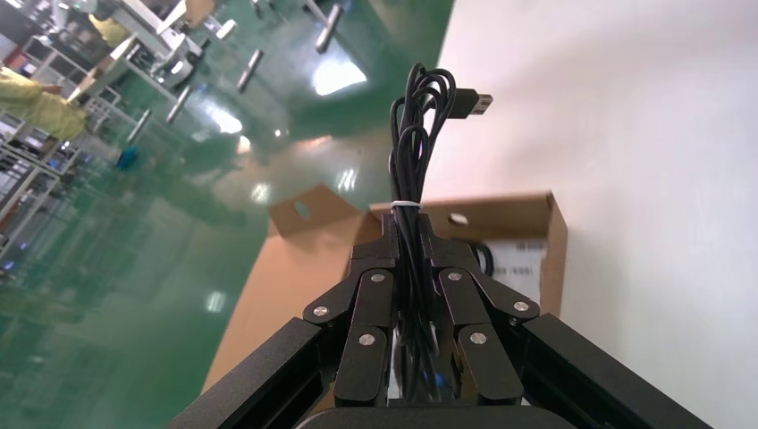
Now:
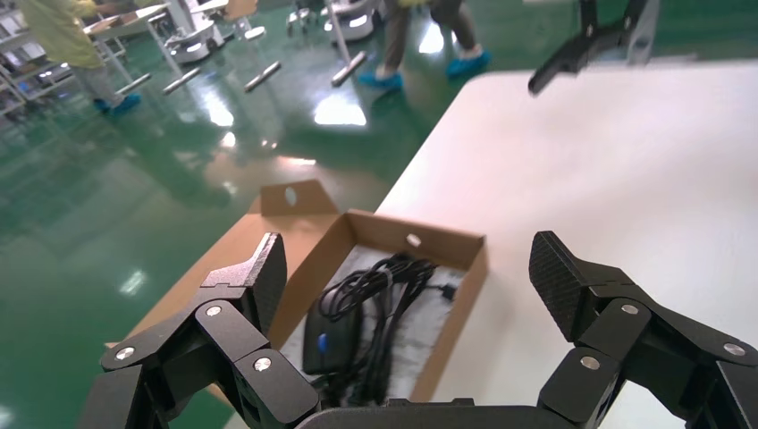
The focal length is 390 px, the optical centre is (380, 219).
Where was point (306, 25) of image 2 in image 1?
[271, 1]
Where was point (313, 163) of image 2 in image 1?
[329, 138]
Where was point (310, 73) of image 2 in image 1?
[293, 48]
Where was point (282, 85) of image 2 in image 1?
[272, 71]
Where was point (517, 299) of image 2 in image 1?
[622, 259]
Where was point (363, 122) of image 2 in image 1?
[363, 77]
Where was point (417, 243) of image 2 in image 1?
[465, 221]
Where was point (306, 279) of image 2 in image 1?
hidden
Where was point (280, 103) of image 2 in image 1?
[276, 89]
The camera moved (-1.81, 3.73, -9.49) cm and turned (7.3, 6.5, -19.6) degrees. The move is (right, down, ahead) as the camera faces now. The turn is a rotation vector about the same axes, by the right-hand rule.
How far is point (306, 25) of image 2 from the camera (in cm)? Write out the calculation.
In image 1: (271, 1)
Lens distortion: small
Without the rotation = (271, 1) rotated by (-7.3, -6.5, 19.6) degrees = (301, 27)
Shift in x = 301 - 306 = -5 px, too small to triangulate
Estimated depth ≈ 478.5 cm
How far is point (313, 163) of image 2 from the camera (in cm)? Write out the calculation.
In image 1: (329, 138)
Lens distortion: small
Without the rotation = (329, 138) rotated by (-7.3, -6.5, 19.6) degrees = (307, 167)
Shift in x = 307 - 313 = -6 px, too small to triangulate
Estimated depth ≈ 234.4 cm
